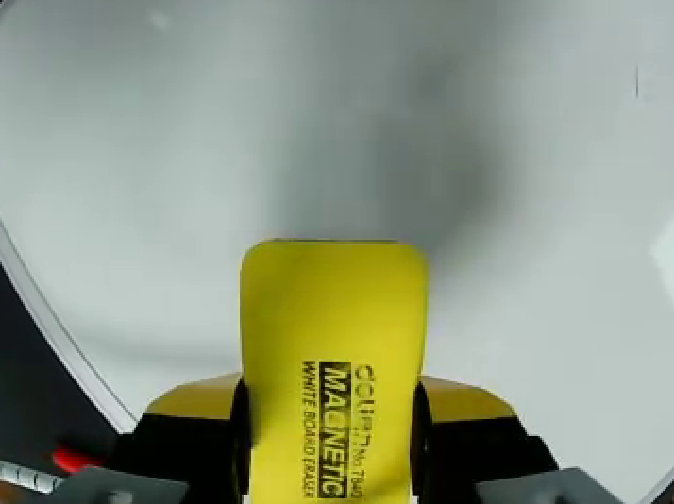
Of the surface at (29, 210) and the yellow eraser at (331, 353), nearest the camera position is the yellow eraser at (331, 353).
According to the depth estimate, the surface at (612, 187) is 16.8 cm from the camera.
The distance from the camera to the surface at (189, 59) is 16.5 cm.
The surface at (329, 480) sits 10.1 cm from the camera.
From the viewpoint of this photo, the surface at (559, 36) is 16.1 cm away.
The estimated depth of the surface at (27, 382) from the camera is 18.8 cm.
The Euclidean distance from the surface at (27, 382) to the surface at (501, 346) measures 27.8 cm.
